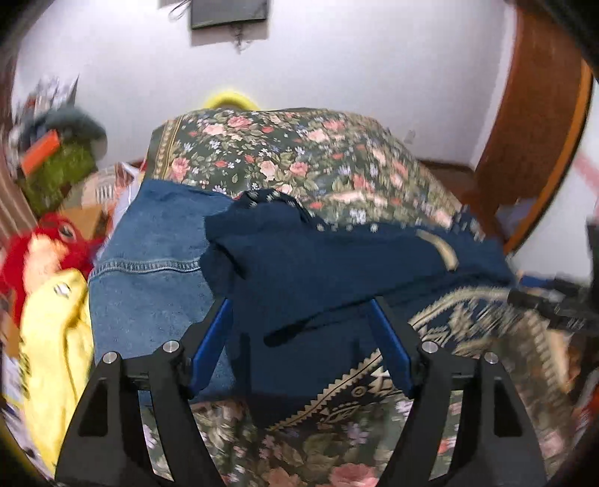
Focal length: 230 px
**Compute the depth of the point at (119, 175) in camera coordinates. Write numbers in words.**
twenty-five inches

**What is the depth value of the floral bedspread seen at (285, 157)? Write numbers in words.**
twenty inches

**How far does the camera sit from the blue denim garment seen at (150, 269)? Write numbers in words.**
seven inches

